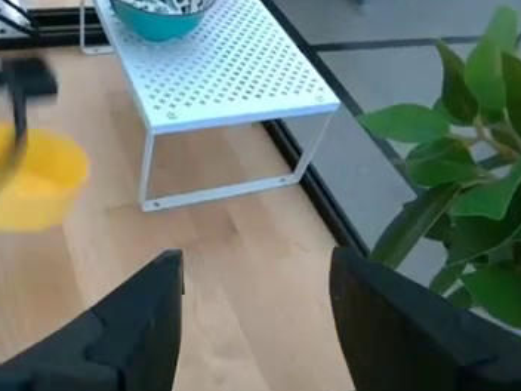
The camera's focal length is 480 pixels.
how far do I still have to push forward to be even with the yellow mini bowl near (x=24, y=206)
0.266m
What's the remaining forward stroke to the white perforated metal rack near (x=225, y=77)?
0.429m
Left or right: which way must the jaws travel to line up with the yellow mini bowl near (x=24, y=206)?
left
